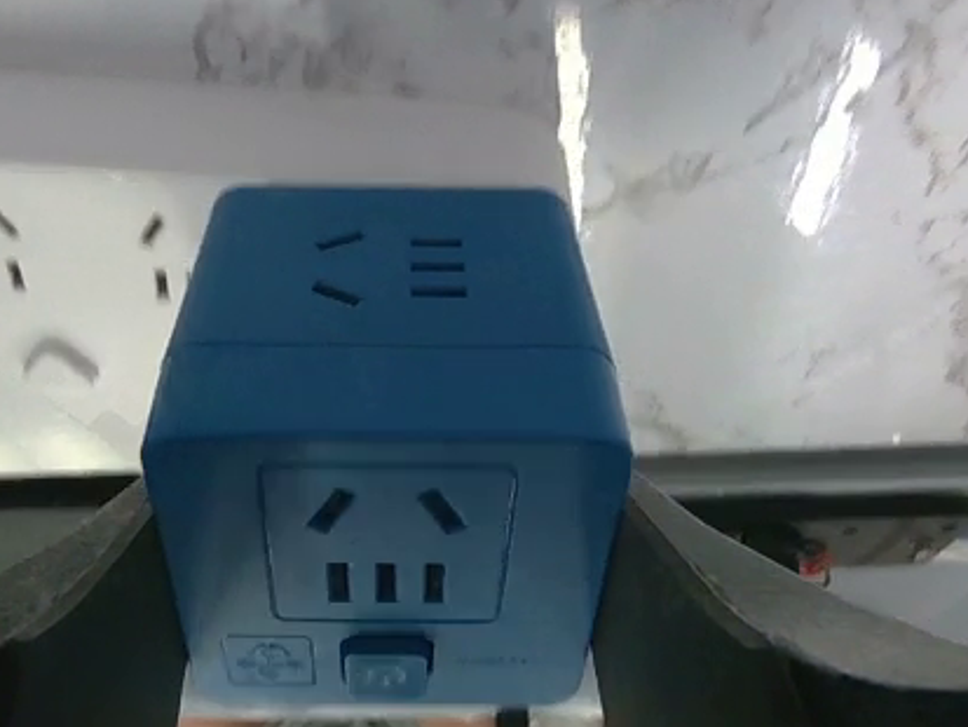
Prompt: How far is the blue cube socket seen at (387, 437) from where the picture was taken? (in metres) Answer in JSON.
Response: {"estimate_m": 0.105}

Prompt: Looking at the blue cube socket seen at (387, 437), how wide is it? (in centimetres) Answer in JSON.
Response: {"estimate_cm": 5.7}

